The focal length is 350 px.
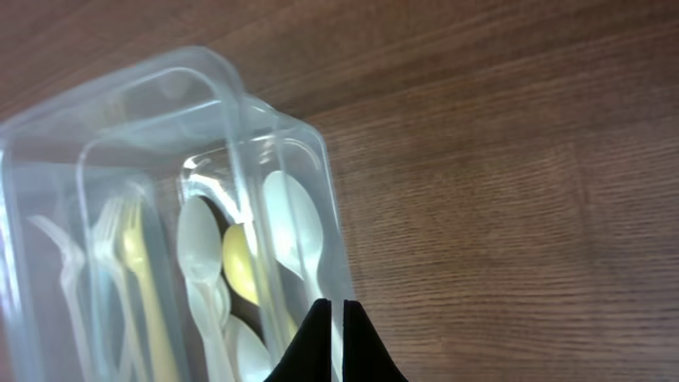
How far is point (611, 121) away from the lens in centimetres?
15.5

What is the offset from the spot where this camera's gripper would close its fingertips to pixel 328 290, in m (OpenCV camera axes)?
(-0.004, 0.024, 0.107)

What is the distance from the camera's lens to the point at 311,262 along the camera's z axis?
200mm

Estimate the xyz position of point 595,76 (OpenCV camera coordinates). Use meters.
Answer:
(0.119, -0.052, 0.156)

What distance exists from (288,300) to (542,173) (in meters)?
0.156

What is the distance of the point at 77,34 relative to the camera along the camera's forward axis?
0.871 ft

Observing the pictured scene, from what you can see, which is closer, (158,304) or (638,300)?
(638,300)

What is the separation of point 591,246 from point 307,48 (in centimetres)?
18.1

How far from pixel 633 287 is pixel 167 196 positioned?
10.67 inches

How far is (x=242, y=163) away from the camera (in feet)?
0.705

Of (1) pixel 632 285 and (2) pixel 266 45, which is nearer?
(1) pixel 632 285

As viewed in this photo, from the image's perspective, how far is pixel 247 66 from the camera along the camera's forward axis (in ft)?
0.711

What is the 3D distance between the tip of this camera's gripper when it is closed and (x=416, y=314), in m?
0.110

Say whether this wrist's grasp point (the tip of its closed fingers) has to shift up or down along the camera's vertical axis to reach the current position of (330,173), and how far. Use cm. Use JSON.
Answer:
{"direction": "up", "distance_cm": 4.4}

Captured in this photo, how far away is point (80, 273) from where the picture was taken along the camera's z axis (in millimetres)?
272

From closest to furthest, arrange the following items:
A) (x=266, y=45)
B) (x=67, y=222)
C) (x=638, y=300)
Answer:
(x=638, y=300), (x=266, y=45), (x=67, y=222)

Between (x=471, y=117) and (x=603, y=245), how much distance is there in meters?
0.085

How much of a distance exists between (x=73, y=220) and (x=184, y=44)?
0.552 feet

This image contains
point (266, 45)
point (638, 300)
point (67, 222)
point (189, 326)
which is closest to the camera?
point (638, 300)

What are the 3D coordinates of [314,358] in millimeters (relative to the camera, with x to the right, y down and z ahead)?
(-4, 31, 63)

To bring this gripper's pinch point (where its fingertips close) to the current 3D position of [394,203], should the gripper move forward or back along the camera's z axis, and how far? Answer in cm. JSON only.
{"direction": "forward", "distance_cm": 9.6}

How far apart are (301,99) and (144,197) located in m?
0.138

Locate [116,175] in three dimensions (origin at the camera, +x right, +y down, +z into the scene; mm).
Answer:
(-164, -11, 255)

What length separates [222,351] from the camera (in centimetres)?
22.7

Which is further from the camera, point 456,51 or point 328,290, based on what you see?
point 328,290

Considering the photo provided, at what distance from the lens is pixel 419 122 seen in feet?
0.603

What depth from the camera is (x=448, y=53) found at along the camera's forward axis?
6.97 inches
